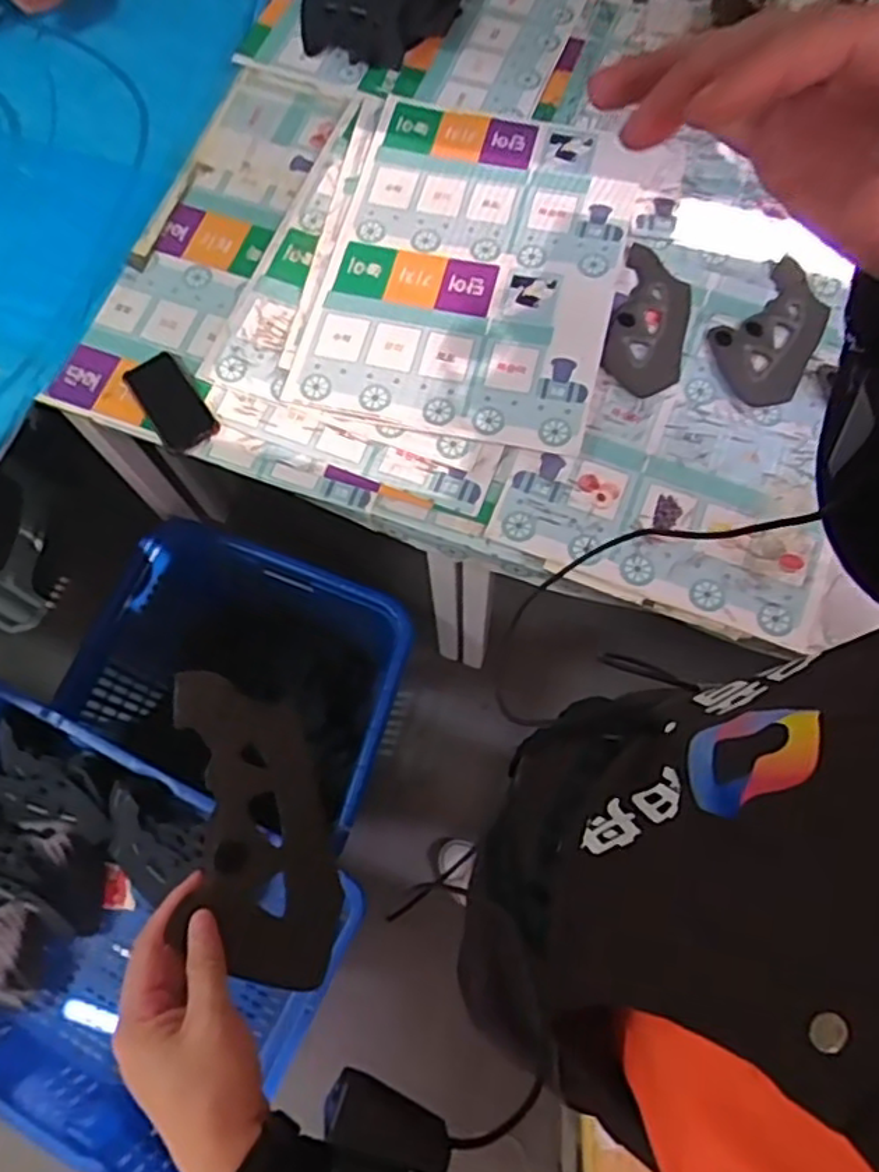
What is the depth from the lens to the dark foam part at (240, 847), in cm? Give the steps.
Edge pixels: (261, 701), (254, 984)
Actual size across the view ≈ 18.9 cm
Size in the image = sqrt((261 - 254)^2 + (984 - 701)^2) = 283 px
Focal length ≈ 780 px
Depth = focal length * actual size / size in the image = 780 * 18.9 / 283 = 52.1 cm
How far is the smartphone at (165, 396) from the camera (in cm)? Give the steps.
Edge pixels: (146, 361), (199, 445)
Actual size across the view ≈ 12.9 cm
Size in the image = sqrt((199 - 146)^2 + (445 - 361)^2) = 99 px
Depth = focal length * actual size / size in the image = 780 * 12.9 / 99 = 101.6 cm
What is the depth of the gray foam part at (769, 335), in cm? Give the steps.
Edge pixels: (815, 295), (726, 387)
Actual size across the view ≈ 17.0 cm
Size in the image = sqrt((815 - 726)^2 + (387 - 295)^2) = 128 px
Depth = focal length * actual size / size in the image = 780 * 17.0 / 128 = 103.6 cm
